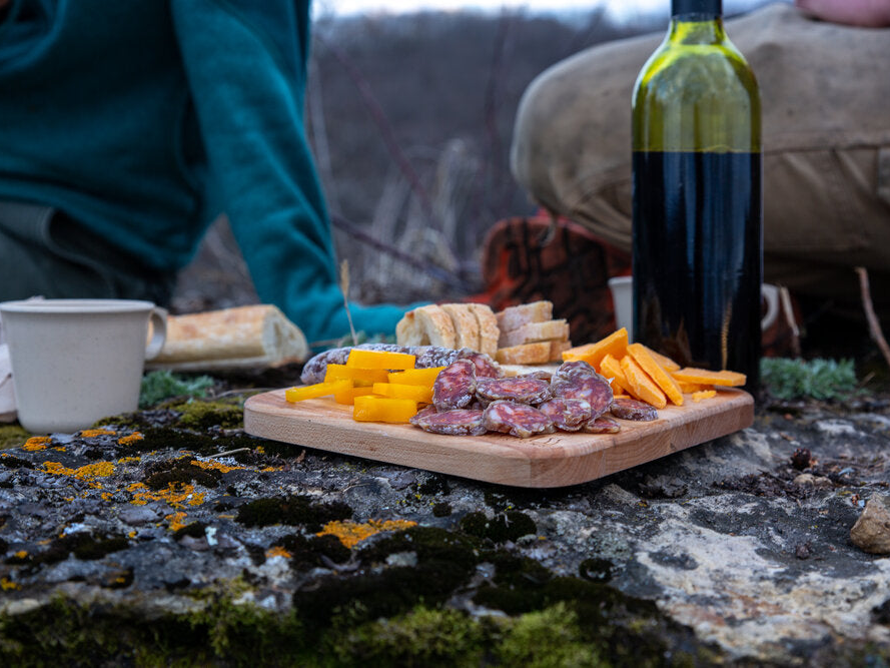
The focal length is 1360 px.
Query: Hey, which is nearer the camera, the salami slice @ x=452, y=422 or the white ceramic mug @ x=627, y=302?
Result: the salami slice
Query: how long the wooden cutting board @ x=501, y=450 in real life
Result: 10.4 in
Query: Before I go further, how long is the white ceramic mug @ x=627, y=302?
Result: 4.8 in
